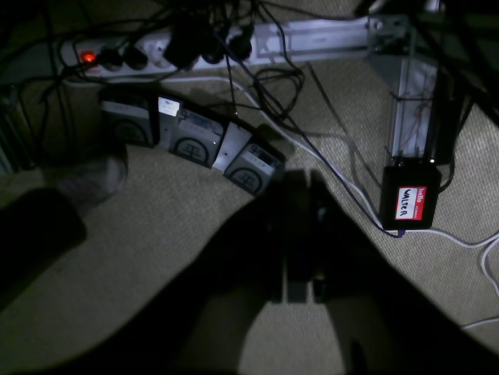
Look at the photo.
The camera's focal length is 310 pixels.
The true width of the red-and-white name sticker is 52 millimeters.
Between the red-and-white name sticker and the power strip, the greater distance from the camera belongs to the red-and-white name sticker.
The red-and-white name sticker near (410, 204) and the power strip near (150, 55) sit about 521 millimeters from each other.
